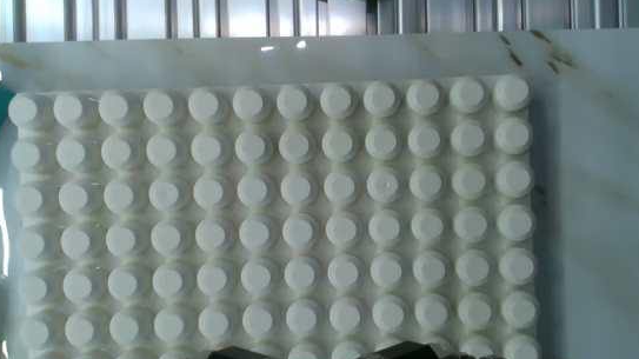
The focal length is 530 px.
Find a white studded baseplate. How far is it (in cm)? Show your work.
Position in the image: (288, 221)
Opposite edges: (22, 256), (530, 237)
Apparent size = √((530 − 22)² + (256 − 237)²) = 508 px
Physical size ≈ 36.7 cm
Depth = focal length × physical size ÷ apparent size = 530 × 36.7 ÷ 508 = 38.3 cm
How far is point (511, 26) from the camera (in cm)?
43.3
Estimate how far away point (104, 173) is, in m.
0.389
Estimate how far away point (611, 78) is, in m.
0.434
